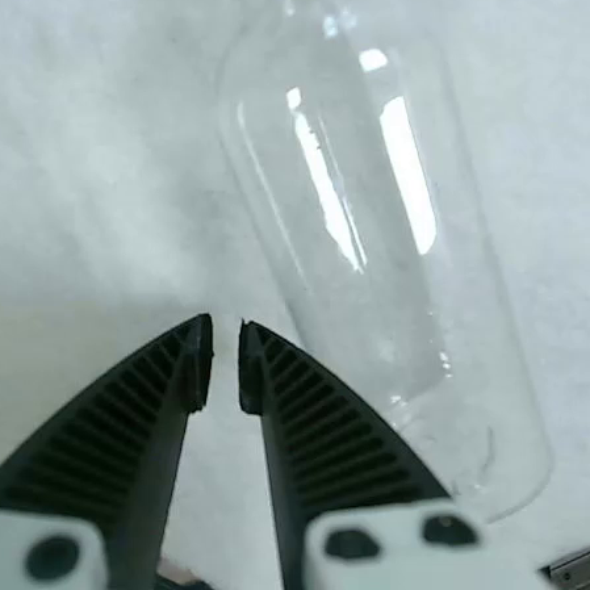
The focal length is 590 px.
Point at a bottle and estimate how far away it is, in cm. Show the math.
Location: (340, 129)
Edges: (272, 267), (480, 213)
Size in pixels = sqrt((480 - 272)^2 + (267 - 213)^2) = 215 px
Actual size ≈ 5.5 cm
Depth = focal length * actual size / size in pixels = 590 * 5.5 / 215 = 15.1 cm
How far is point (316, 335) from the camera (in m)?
0.152
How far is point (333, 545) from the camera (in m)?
0.076
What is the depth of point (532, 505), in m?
0.175
